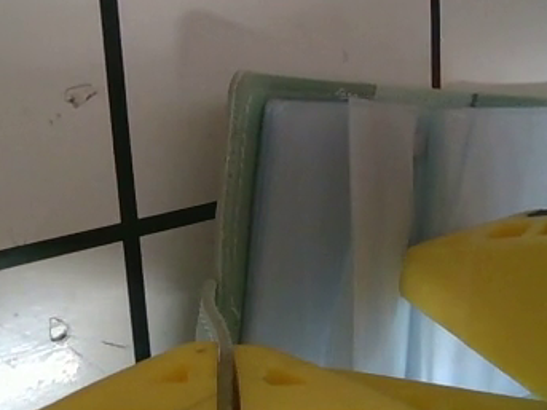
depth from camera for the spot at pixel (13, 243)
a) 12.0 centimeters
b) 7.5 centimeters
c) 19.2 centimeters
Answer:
a) 12.0 centimeters
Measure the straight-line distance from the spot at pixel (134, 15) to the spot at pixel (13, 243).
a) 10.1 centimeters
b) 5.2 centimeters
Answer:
b) 5.2 centimeters
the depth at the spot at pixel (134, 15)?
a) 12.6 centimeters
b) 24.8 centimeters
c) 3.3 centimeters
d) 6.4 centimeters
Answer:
a) 12.6 centimeters
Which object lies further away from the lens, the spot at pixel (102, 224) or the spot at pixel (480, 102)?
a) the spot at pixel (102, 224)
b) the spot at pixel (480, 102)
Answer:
b) the spot at pixel (480, 102)
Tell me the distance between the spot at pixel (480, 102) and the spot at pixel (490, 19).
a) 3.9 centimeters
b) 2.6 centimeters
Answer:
b) 2.6 centimeters
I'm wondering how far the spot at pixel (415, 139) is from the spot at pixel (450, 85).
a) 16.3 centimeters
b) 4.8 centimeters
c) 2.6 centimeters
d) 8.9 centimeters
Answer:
c) 2.6 centimeters
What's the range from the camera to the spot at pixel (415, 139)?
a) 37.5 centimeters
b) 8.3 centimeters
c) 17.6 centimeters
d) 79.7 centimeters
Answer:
c) 17.6 centimeters
